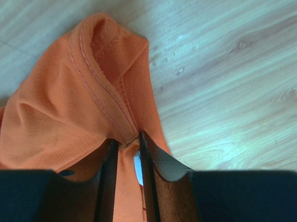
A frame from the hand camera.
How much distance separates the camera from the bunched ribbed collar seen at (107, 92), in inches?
5in.
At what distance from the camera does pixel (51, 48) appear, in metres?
0.11m.
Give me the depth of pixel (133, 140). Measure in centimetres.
15cm.
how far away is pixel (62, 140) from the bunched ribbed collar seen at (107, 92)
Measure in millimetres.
57mm.
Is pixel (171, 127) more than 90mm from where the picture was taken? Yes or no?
Yes.
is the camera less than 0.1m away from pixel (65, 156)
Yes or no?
No.
